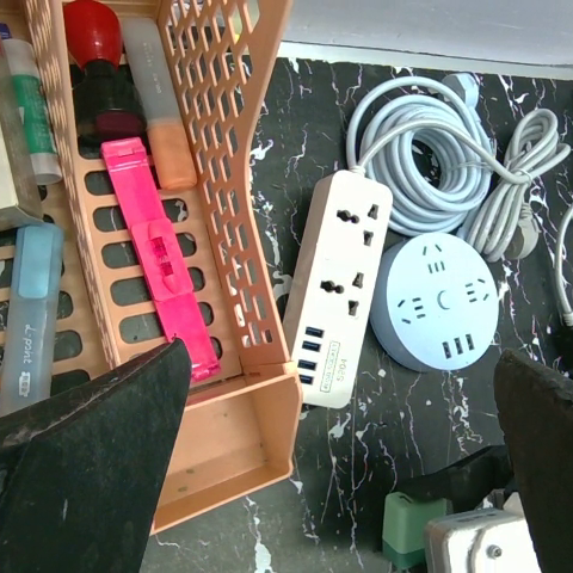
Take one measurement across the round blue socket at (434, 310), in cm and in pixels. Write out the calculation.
True span ≈ 10.9 cm
Endpoints: (426, 371), (446, 234)
Span in pixels = √((446 - 426)² + (371 - 234)²) = 138 px
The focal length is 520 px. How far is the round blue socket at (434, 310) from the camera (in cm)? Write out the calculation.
Distance from the camera = focal length × true span / span in pixels = 520 × 10.9 / 138 = 41.1 cm
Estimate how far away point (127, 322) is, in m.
0.32
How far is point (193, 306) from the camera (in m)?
0.33
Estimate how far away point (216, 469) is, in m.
0.33
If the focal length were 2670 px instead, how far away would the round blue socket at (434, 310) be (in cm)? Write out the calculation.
Distance from the camera = focal length × true span / span in pixels = 2670 × 10.9 / 138 = 210.9 cm
